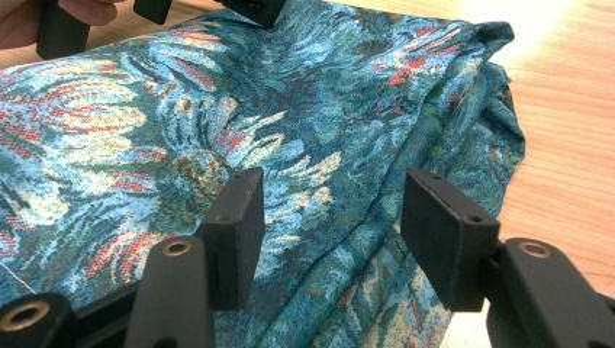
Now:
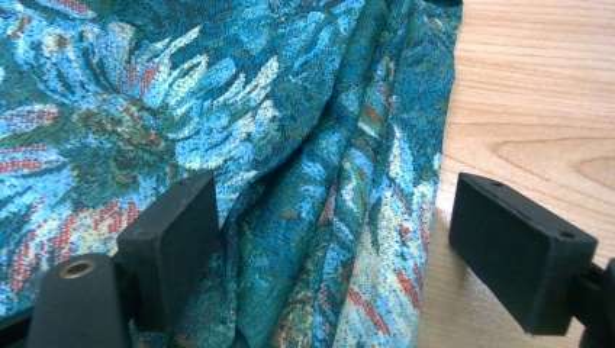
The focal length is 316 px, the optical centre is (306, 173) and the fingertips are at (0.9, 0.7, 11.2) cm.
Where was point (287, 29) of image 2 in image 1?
[353, 131]
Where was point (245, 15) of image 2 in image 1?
[323, 111]
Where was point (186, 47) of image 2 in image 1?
[270, 125]
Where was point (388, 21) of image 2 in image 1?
[443, 137]
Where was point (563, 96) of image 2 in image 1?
[597, 230]
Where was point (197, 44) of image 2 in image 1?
[279, 124]
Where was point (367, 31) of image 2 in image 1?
[417, 145]
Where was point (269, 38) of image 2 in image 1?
[337, 134]
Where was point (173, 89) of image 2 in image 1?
[250, 155]
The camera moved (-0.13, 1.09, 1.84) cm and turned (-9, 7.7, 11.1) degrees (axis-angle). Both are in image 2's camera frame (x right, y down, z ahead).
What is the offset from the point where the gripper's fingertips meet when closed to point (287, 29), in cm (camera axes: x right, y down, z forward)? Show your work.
In image 1: (353, 131)
Lens distortion: small
With the camera's turn undone = (353, 131) rotated by (9, -7.7, -11.1) degrees = (297, 75)
Parallax in y = 75 - 29 = 46 px
Pixels from centre = 75 - 173 = -98 px
Depth = (focal length * move down - pixels from centre * move ahead) / parallax = (316 * 1.09 - (-98) * 1.84) / 46 = (344.44 - (-180.32)) / 46 = 524.76 / 46 = 11.4 cm
Right of the camera = (x - centre x) * depth / focal length = (287 - 306) * 11.4 / 316 = -0.7 cm
Down from the camera = (y - centre y) * depth / focal length = (29 - 173) * 11.4 / 316 = -5.2 cm
Offset = (right, down, depth) - fingertips = (-0.7, -5.2, 11.4) - (0.9, 0.7, 11.2) = (-1.6, -5.9, 0.2) cm
Between the fingers? no
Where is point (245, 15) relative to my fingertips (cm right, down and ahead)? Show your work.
In image 1: (323, 111)
Lens distortion: small
With the camera's turn undone = (323, 111) rotated by (9, -7.7, -11.1) degrees = (263, 59)
Parallax in y = 59 - 15 = 44 px
Pixels from centre = 59 - 173 = -114 px
Depth = (focal length * move down - pixels from centre * move ahead) / parallax = (316 * 1.09 - (-114) * 1.84) / 44 = (344.44 - (-209.76)) / 44 = 554.2 / 44 = 12.6 cm
Right of the camera = (x - centre x) * depth / focal length = (245 - 306) * 12.6 / 316 = -2.4 cm
Down from the camera = (y - centre y) * depth / focal length = (15 - 173) * 12.6 / 316 = -6.3 cm
Offset = (right, down, depth) - fingertips = (-2.4, -6.3, 12.6) - (0.9, 0.7, 11.2) = (-3.3, -7.0, 1.4) cm
Between the fingers? no
